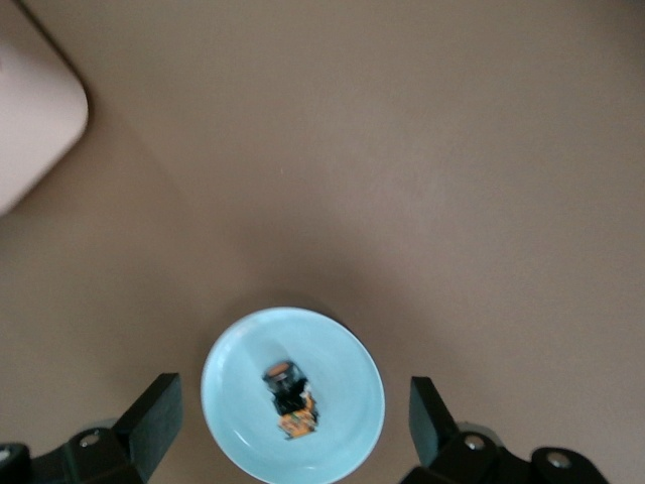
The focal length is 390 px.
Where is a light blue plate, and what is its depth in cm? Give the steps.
Pixel: (333, 358)
Opposite edges: (202, 395), (383, 395)
Size in the image = 383 - 202 = 181 px
Actual size ≈ 18.7 cm
Distance = focal length * actual size / size in the image = 390 * 18.7 / 181 = 40.3 cm
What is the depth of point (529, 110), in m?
0.360
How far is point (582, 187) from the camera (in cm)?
35.9
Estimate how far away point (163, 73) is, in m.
0.403
